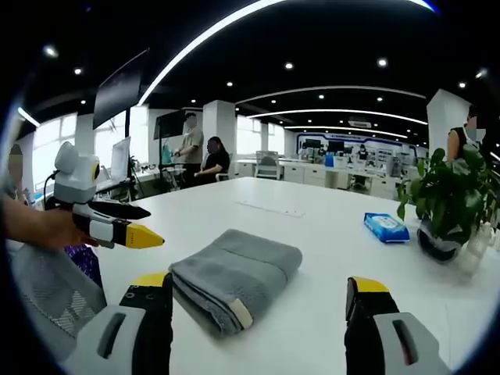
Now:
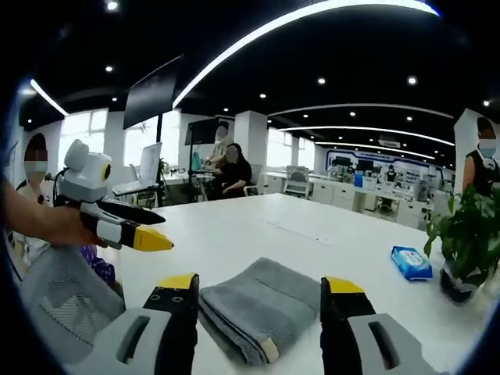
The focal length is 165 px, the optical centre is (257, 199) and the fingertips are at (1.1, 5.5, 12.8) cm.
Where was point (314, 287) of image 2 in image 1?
[285, 251]
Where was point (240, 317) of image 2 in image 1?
[208, 283]
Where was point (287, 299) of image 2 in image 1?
[256, 264]
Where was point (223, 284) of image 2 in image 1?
[193, 257]
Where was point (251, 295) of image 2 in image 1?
[220, 263]
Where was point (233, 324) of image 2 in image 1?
[201, 290]
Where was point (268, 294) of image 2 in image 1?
[236, 260]
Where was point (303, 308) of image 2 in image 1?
[274, 271]
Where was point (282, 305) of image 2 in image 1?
[252, 269]
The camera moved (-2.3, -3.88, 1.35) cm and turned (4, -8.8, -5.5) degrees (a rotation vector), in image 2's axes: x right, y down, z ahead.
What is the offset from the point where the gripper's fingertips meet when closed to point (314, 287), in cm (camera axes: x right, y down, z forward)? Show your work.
Match in image 1: (285, 251)
Lens distortion: too large to triangulate
Depth by eye ≈ 24.6 cm
Right of the camera ≈ 10.0 cm
Down from the camera ≈ 15.4 cm
Offset = (right, down, depth) - fingertips = (10.0, 15.4, 24.6) - (1.1, 5.5, 12.8) = (8.9, 9.9, 11.8) cm
Between the fingers? no
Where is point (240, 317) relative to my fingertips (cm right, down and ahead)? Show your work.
Match in image 1: (208, 283)
Lens distortion: too large to triangulate
Depth by eye ≈ 18.2 cm
Right of the camera ≈ -2.3 cm
Down from the camera ≈ 16.1 cm
Offset = (right, down, depth) - fingertips = (-2.3, 16.1, 18.2) - (1.1, 5.5, 12.8) = (-3.4, 10.6, 5.4) cm
Between the fingers? no
